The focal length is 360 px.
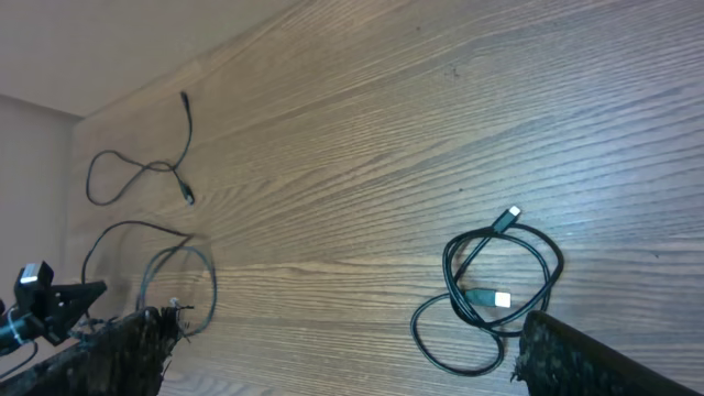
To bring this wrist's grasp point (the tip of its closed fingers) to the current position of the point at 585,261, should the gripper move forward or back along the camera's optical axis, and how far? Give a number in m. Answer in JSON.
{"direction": "forward", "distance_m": 0.212}

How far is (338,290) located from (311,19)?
14.73 inches

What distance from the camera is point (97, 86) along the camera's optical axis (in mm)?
723

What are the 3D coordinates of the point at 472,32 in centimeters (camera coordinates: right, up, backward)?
(13.2, 17.6, -38.0)

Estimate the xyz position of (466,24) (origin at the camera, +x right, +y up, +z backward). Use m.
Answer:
(0.128, 0.186, -0.384)

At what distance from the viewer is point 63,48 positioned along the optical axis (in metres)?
0.599

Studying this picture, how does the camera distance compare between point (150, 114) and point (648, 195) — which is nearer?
point (648, 195)

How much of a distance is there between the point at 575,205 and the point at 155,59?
0.691 m

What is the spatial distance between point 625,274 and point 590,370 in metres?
0.288

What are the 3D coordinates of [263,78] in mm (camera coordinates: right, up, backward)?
(-129, 178, -540)

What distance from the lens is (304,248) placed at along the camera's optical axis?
0.465 metres

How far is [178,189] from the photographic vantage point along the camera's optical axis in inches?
24.47

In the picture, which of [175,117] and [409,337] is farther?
[175,117]

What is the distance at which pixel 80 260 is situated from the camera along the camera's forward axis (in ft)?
2.571

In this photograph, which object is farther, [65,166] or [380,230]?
[65,166]

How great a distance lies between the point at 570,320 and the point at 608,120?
7.00 inches

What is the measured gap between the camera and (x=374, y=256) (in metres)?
0.412

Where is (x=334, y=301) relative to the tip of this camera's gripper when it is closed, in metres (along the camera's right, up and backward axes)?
(-0.017, -0.093, -0.338)

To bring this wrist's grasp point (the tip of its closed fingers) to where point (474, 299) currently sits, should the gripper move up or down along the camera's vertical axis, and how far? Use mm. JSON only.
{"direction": "down", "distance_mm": 66}

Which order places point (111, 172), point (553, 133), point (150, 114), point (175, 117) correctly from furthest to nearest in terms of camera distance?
point (111, 172) → point (150, 114) → point (175, 117) → point (553, 133)

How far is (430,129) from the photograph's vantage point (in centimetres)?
39.3

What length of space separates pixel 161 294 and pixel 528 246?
582 millimetres

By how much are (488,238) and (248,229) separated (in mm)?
334

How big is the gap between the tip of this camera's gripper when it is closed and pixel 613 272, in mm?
300

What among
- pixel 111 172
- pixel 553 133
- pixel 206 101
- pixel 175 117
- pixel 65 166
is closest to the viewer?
pixel 553 133

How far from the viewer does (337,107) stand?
1.519ft

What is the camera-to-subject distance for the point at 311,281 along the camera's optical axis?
453 millimetres
